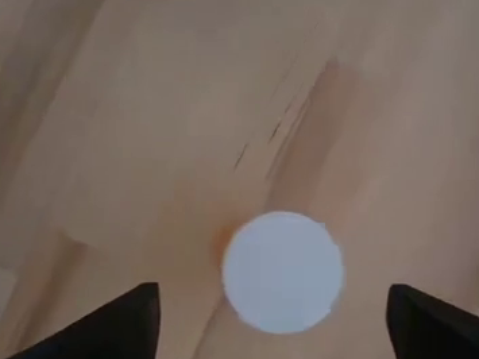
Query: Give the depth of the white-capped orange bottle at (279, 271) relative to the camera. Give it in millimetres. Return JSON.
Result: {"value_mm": 158}
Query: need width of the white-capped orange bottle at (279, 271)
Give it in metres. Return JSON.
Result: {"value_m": 0.045}
